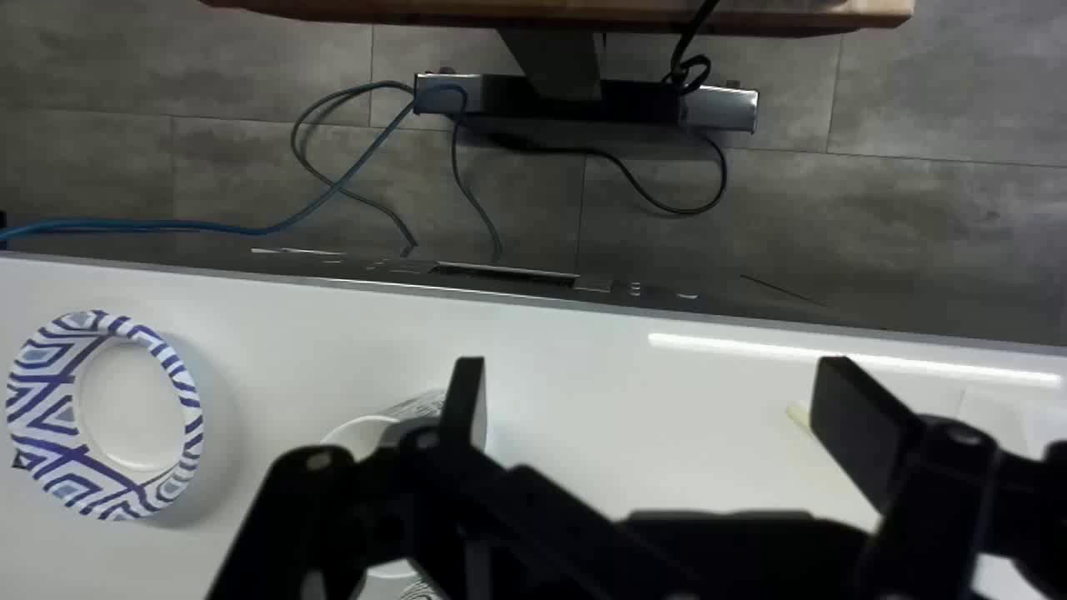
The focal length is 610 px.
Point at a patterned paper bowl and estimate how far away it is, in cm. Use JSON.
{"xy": [112, 492], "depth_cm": 46.3}
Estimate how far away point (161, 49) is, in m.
1.28
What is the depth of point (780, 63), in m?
1.13
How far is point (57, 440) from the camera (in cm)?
46.7
